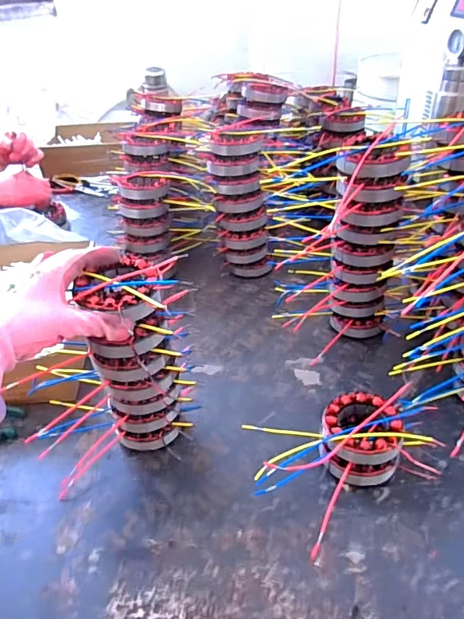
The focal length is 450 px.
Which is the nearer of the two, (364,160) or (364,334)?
(364,160)

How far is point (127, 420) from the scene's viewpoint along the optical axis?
52.3 cm

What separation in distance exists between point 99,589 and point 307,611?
0.650 feet

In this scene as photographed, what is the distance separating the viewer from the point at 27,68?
5.847ft

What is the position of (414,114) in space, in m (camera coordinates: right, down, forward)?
(0.396, -0.423, 0.998)

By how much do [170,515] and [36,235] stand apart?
0.530m

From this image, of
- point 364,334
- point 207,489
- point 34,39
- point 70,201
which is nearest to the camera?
point 207,489

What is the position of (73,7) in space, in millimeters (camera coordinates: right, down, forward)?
(-596, -1134, 1706)

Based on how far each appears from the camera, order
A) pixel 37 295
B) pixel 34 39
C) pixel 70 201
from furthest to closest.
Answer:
1. pixel 34 39
2. pixel 70 201
3. pixel 37 295

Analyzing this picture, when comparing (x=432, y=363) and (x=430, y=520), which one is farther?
(x=432, y=363)

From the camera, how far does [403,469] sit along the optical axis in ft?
1.711

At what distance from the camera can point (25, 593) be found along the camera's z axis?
434 millimetres

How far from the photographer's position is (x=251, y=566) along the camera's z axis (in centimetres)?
44.6

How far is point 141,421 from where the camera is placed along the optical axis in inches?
20.59

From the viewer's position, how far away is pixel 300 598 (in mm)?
420

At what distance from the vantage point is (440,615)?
1.329ft

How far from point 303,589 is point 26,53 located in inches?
79.81

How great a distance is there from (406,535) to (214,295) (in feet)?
1.601

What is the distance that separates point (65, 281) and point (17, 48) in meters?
1.791

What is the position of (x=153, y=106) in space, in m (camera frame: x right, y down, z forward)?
(-0.164, -0.421, 0.942)

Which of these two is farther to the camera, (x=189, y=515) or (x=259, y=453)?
(x=259, y=453)

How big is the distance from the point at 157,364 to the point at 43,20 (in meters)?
1.805

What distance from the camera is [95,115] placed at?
1.397m
